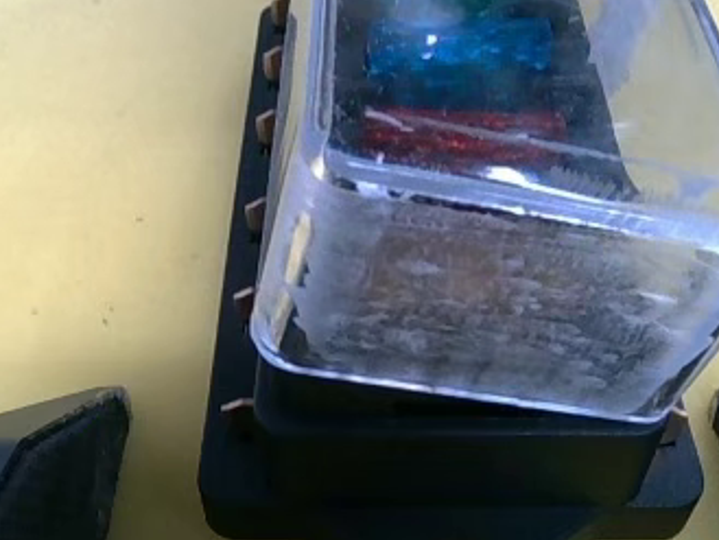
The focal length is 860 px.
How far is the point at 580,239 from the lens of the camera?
2.62 inches

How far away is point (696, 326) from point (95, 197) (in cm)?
8.8

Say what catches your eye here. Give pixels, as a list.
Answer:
- clear cover [516, 110]

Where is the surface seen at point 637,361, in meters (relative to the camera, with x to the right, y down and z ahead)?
(0.024, 0.008, 0.075)

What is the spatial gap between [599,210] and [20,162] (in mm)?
97

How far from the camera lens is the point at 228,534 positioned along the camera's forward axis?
9.1 cm

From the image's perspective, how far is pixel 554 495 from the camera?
8.5 cm

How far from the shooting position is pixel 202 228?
0.123 meters

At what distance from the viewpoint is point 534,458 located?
0.081 metres

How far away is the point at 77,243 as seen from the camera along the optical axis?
0.120 m

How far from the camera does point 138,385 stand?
10.4 cm

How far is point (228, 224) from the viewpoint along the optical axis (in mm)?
123

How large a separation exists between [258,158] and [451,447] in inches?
2.28

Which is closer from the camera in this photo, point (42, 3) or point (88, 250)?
point (88, 250)

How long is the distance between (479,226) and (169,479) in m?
0.051

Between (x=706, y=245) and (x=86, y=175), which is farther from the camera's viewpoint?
(x=86, y=175)

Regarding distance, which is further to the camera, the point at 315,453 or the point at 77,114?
the point at 77,114

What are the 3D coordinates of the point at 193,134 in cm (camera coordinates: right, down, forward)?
(-2.6, -2.1, 13.7)
